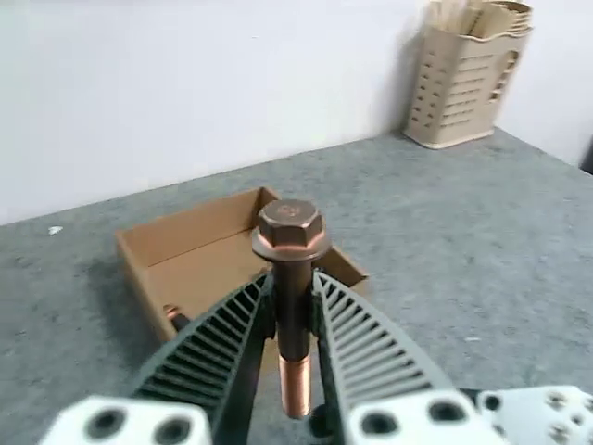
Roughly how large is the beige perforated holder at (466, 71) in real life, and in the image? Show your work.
Physical size ≈ 15.7 cm
Edges: (453, 145), (476, 38)
Apparent size = √((476 − 453)² + (145 − 38)²) = 109 px
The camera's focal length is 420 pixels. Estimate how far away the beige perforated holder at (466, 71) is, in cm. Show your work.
Depth = focal length × physical size / apparent size = 420 × 15.7 / 109 = 60.5 cm
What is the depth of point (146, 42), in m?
0.413
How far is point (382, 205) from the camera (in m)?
0.514
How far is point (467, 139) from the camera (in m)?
0.666
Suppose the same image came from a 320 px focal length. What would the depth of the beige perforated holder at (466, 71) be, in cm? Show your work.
Depth = focal length × physical size / apparent size = 320 × 15.7 / 109 = 46.1 cm
